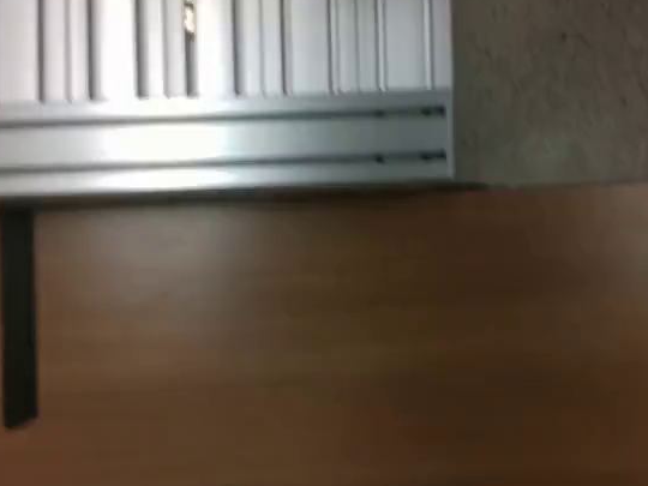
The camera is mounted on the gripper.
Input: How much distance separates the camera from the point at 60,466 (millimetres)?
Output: 503 mm.
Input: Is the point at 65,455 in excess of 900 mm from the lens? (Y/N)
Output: N.
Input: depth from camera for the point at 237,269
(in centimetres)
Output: 51.5 cm.
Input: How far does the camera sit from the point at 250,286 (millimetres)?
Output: 515 mm.
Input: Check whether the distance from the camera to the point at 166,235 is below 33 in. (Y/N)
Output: Y.
